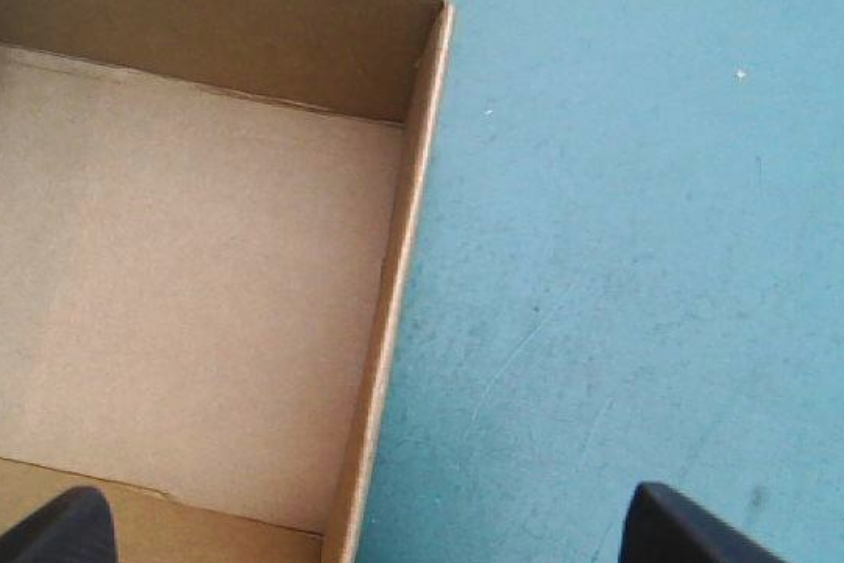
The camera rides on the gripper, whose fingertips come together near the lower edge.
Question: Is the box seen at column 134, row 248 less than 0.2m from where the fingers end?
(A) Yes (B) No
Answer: B

